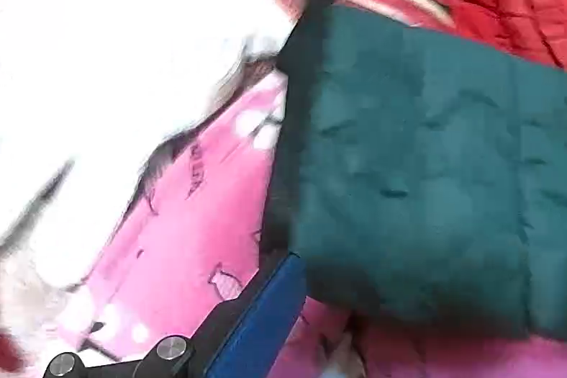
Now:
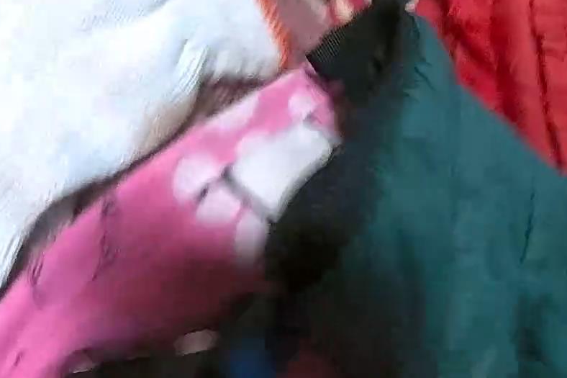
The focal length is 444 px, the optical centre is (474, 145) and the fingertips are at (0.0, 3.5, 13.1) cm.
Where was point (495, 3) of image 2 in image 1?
out of view
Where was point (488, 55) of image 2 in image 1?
out of view
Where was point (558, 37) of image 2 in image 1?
out of view
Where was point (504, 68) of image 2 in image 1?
[497, 0]
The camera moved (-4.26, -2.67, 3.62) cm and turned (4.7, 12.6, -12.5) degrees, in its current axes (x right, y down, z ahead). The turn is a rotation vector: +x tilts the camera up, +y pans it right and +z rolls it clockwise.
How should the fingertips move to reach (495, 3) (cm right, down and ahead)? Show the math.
Match in image 1: out of view, so can't triangulate
Depth by eye ≈ 23.5 cm
Right of the camera ≈ 1.1 cm
Down from the camera ≈ -7.8 cm
From the fingertips = (right, down, depth) − fingertips = (1.1, -7.8, 23.5) − (0.0, 3.5, 13.1) = (1.1, -11.3, 10.4) cm
Is that point where the fingertips would close? no
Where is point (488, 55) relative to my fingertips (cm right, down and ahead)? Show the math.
Match in image 1: out of view, so can't triangulate
Depth by eye ≈ 23.2 cm
Right of the camera = (x − centre x) × depth / focal length = (488 − 474) × 23.2 / 444 = 0.7 cm
Down from the camera = (y − centre y) × depth / focal length = (55 − 145) × 23.2 / 444 = -4.7 cm
From the fingertips = (right, down, depth) − fingertips = (0.7, -4.7, 23.2) − (0.0, 3.5, 13.1) = (0.7, -8.2, 10.1) cm
Is that point where the fingertips would close? no
